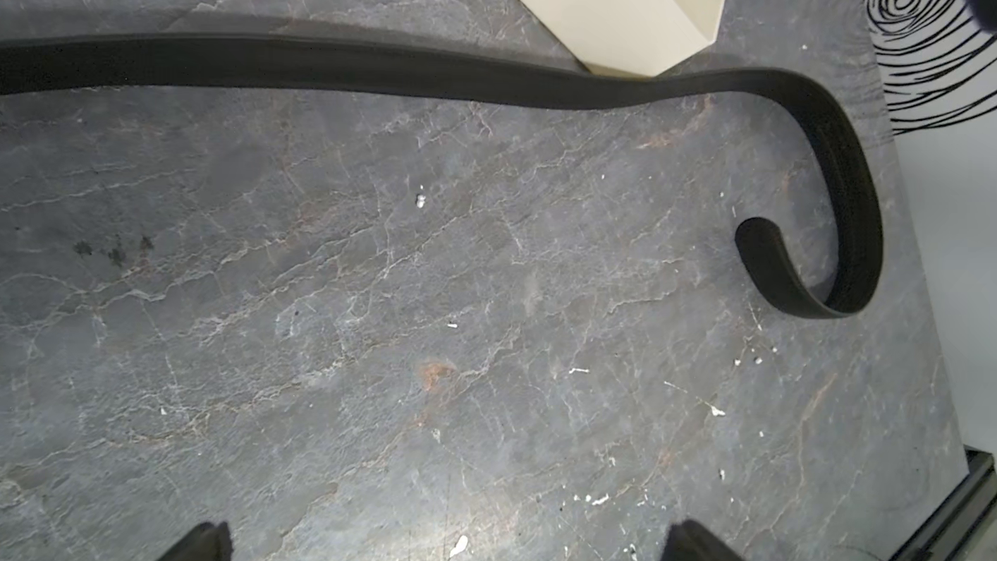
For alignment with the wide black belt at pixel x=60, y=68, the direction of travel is left.
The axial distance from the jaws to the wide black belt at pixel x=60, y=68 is 134mm.
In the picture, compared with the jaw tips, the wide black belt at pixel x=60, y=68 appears higher.
